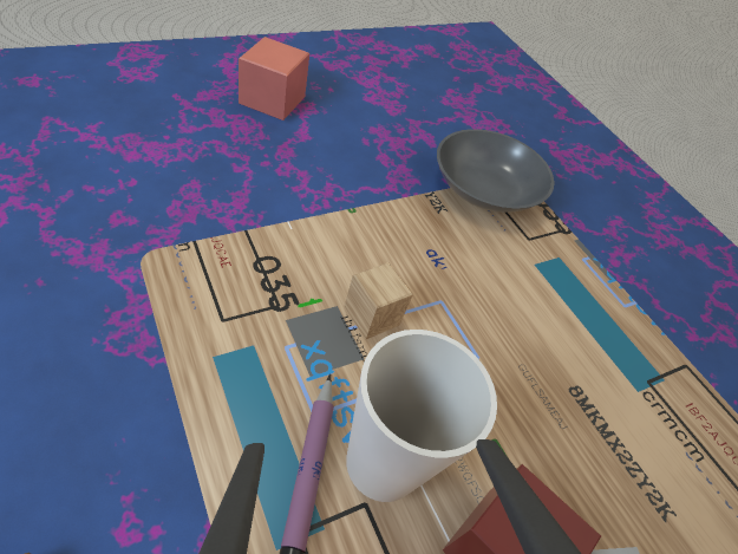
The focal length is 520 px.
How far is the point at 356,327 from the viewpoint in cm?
39.8

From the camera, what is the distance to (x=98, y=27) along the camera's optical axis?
189.4 cm

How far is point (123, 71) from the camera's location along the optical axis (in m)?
0.55

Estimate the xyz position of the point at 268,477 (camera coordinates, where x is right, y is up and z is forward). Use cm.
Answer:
(-6.2, -12.3, 31.6)

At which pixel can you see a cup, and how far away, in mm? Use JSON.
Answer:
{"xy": [419, 410], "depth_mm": 320}

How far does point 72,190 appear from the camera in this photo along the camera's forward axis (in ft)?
1.40

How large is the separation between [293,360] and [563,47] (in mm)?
2571

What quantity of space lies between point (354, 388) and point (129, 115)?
357mm

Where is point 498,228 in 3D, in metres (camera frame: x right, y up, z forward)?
(0.120, 0.045, 0.500)

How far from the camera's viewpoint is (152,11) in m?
2.04

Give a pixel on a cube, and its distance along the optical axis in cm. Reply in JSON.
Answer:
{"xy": [500, 534], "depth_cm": 27.4}

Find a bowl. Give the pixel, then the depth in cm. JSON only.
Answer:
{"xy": [494, 170], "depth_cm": 54.9}

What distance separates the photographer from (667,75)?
2492 mm

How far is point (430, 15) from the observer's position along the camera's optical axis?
2.45 m

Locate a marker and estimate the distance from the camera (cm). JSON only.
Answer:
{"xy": [307, 477], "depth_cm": 30.7}

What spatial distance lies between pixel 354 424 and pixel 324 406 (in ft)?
0.21

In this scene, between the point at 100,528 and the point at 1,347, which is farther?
the point at 1,347

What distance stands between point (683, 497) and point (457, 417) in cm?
19.0

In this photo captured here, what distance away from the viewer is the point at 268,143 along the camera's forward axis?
0.52 meters

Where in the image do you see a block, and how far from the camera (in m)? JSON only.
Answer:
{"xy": [377, 300], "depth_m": 0.364}
